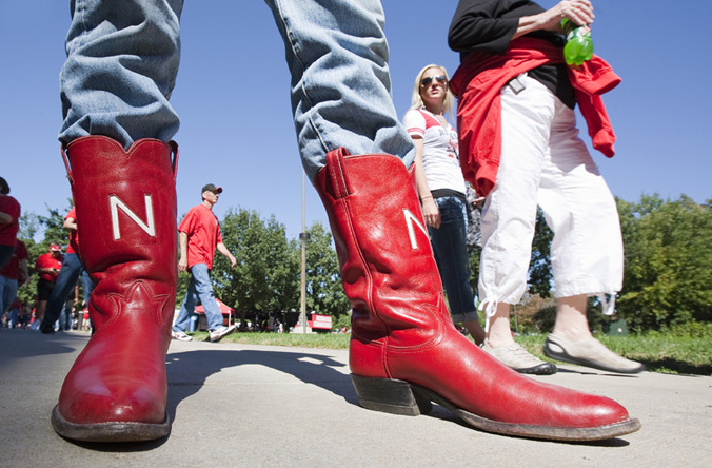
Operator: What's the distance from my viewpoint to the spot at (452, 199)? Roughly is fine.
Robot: roughly 2.0 meters
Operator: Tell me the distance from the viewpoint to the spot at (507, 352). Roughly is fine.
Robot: roughly 1.4 meters
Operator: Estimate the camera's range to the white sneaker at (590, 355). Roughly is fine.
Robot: roughly 1.4 meters
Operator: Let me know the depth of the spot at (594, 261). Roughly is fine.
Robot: roughly 1.4 meters
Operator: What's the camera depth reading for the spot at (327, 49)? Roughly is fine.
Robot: roughly 0.9 meters
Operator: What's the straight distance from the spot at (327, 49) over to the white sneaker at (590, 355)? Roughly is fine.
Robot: roughly 0.9 meters
